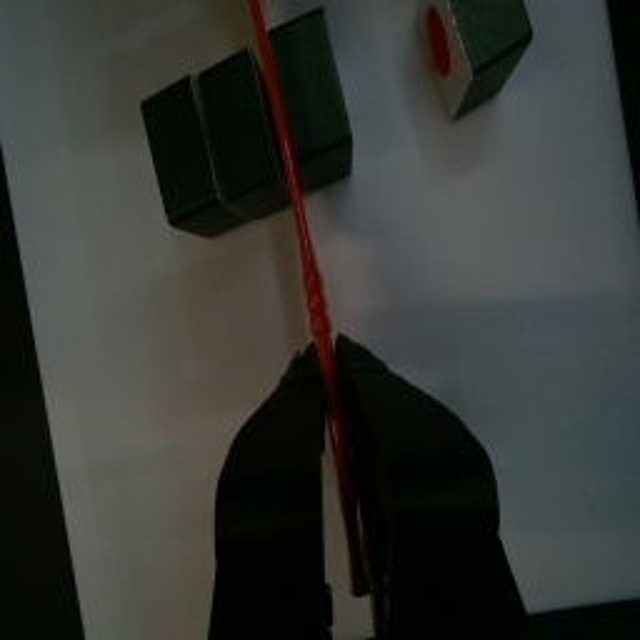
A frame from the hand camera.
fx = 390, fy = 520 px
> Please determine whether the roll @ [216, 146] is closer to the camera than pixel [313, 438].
no
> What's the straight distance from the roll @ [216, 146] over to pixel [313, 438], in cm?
Just about 8.9 cm.
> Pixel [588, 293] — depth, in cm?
I'd say 16.4 cm.
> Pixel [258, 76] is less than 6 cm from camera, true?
no
